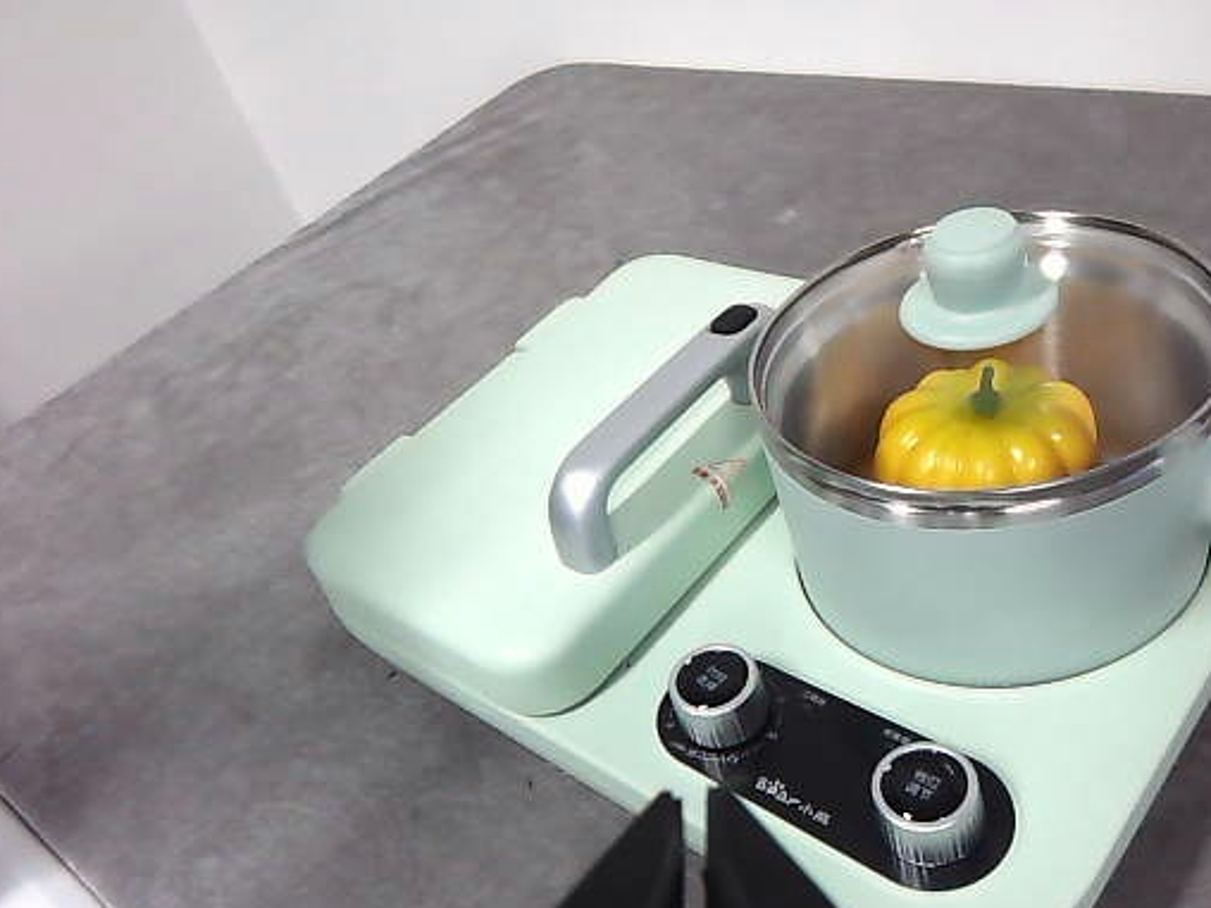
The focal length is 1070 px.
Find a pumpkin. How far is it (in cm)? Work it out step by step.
Location: (985, 430)
Edges: (880, 424), (1097, 424)
Span in pixels = 1097 - 880 = 217 px
Actual span: about 7.7 cm
Distance from the camera = focal length * actual span / span in pixels = 1070 * 7.7 / 217 = 38.0 cm
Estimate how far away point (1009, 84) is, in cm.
80.0
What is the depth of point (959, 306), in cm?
33.6
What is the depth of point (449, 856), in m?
0.449
